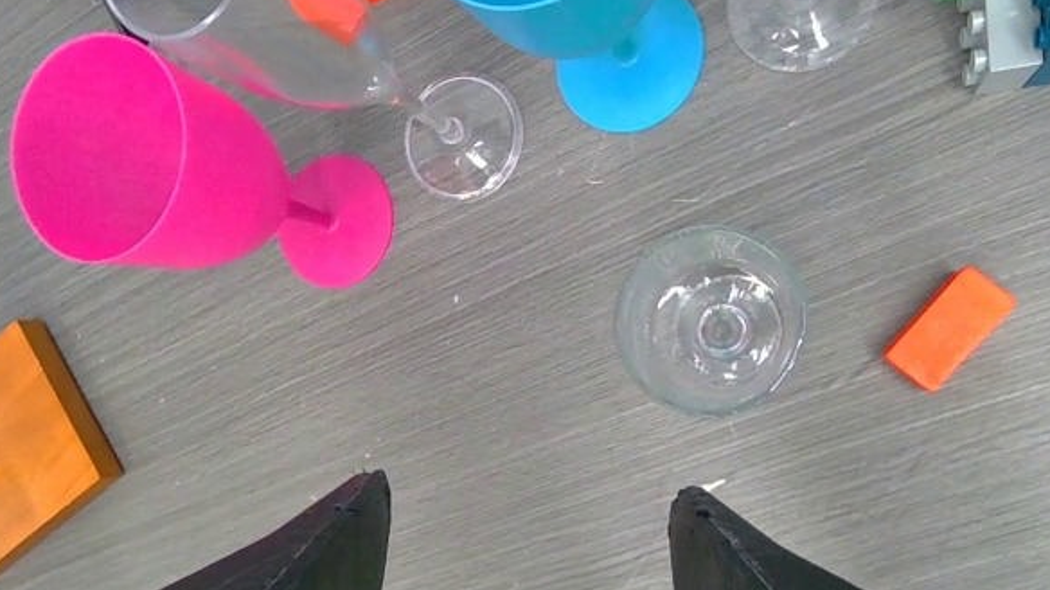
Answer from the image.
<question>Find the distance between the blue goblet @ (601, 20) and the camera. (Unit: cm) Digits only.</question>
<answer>25.6</answer>
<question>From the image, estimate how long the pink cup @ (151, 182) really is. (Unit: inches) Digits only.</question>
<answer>7.0</answer>
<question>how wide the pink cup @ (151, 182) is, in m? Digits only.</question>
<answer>0.071</answer>
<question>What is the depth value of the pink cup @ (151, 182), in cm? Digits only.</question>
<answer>33.5</answer>
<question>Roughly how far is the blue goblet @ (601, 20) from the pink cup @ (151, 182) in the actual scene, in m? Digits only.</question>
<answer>0.206</answer>
